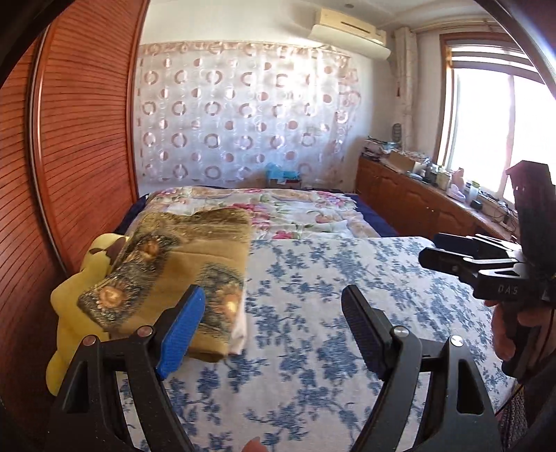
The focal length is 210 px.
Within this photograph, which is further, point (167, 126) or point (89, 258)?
point (167, 126)

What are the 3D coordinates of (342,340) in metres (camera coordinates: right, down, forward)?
(0.085, 0.130, 0.229)

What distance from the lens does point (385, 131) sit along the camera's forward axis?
1969 millimetres

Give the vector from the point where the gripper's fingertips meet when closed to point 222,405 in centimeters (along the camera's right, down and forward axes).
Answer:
(-4.6, 12.6, 1.9)

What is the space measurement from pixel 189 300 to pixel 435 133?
7.391ft

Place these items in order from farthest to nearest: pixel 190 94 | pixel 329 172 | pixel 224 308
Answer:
pixel 329 172 > pixel 190 94 > pixel 224 308

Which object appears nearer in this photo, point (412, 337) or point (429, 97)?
point (412, 337)

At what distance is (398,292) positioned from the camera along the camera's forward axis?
0.999 ft

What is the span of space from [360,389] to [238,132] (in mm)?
1970

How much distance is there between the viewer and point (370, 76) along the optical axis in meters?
1.63

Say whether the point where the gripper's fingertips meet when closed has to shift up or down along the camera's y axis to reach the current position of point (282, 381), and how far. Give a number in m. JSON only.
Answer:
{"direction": "down", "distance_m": 0.115}

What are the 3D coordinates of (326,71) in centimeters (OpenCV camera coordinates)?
(51.6, -154.5, 157.2)

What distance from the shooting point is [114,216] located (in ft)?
2.63

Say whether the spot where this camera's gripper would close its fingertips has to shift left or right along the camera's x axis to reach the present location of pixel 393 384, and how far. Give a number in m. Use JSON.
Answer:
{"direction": "right", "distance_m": 0.037}

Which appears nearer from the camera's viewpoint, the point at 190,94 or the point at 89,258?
the point at 89,258

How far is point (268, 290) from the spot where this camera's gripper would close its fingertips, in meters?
0.17

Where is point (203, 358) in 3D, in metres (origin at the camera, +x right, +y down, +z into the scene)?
(-0.068, 0.123, 0.178)

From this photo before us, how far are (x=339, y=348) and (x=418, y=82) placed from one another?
8.070ft

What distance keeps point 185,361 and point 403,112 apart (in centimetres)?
245.2

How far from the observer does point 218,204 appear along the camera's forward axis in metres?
1.16

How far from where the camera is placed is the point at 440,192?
1.21 metres

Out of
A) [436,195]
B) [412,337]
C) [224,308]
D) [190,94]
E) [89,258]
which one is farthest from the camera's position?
[190,94]

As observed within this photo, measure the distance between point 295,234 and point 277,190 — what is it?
21.34 inches

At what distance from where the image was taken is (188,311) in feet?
0.30

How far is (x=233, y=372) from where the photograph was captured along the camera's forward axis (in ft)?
0.60

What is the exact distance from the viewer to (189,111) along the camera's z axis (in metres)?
1.59

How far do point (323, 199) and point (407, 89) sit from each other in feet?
5.10
